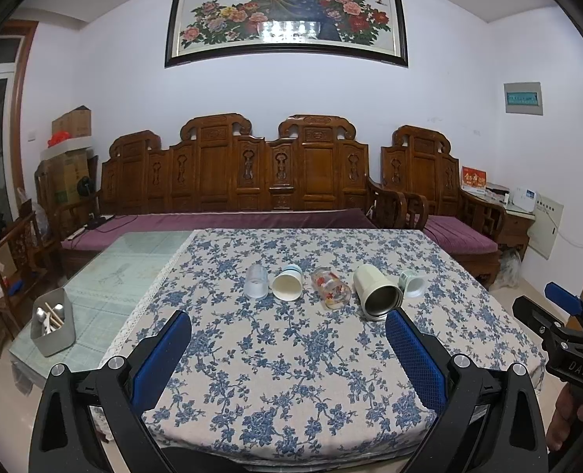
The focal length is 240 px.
Out of the spot at [459, 110] and the blue-flowered tablecloth at [289, 368], which one is the farther away?
A) the blue-flowered tablecloth at [289, 368]
B) the spot at [459, 110]
B) the spot at [459, 110]
How far off is the blue-flowered tablecloth at [289, 368] from the spot at [385, 423]?
A) 27.3 cm
B) 19.0 cm
B) 19.0 cm
Is the spot at [265, 165] in excess of 200 cm from the lens?
A) Yes
B) No
B) No
I want to know how far the spot at [150, 313] is from the camera.
A) 84.6 cm
B) 150.7 cm
C) 47.4 cm
C) 47.4 cm
Say how far the spot at [124, 270] is from the spot at [319, 47].
A) 273.5 cm
B) 174.6 cm
C) 111.5 cm
D) 428.3 cm
B) 174.6 cm
Which is at a greater distance from the camera, the spot at [124, 270] or the spot at [319, 47]?
A) the spot at [124, 270]
B) the spot at [319, 47]
B) the spot at [319, 47]
Guess how far the spot at [172, 386] is from the lens.
A) 67.6 cm
B) 30.9 cm
C) 147.6 cm
D) 322.4 cm
B) 30.9 cm
Need depth of the spot at [385, 423] from the camera.
A) 17.6 cm
B) 25.8 cm
B) 25.8 cm
